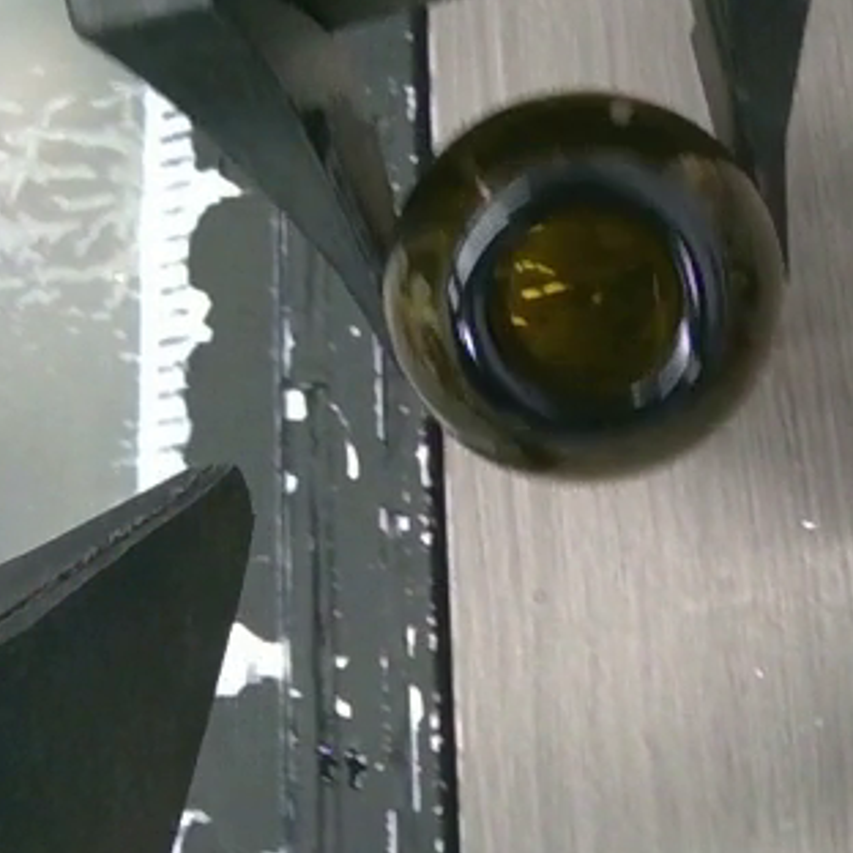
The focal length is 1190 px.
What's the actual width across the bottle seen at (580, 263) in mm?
69 mm

